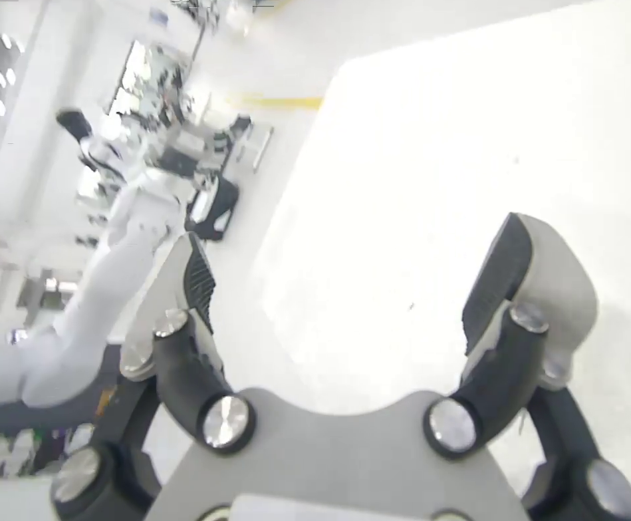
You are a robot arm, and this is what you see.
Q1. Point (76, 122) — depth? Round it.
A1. 2.38 metres.

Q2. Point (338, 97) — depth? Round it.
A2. 0.62 metres.

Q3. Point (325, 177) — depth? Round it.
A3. 0.59 metres.

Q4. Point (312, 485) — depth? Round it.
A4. 0.06 metres.

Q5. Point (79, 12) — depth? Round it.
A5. 4.86 metres.

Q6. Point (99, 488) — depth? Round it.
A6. 0.07 metres.

